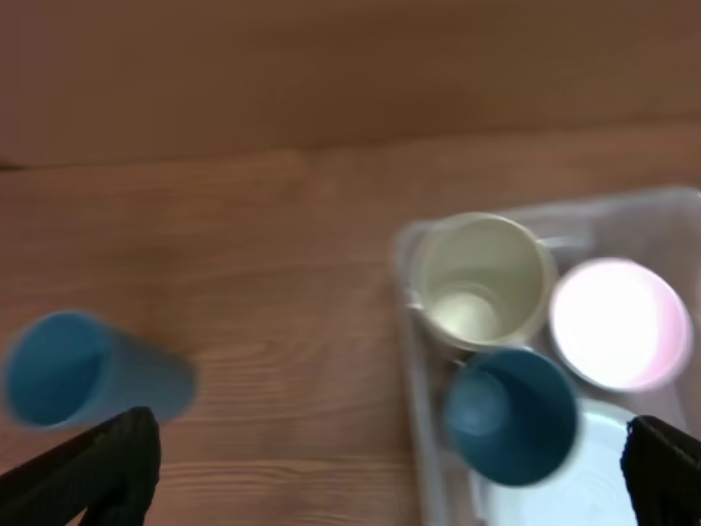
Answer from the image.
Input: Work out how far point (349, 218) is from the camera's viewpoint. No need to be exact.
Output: 58 centimetres
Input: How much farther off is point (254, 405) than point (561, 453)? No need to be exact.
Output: 22 centimetres
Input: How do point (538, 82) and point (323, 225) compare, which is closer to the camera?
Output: Point (538, 82)
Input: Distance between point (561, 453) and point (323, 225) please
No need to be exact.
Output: 37 centimetres
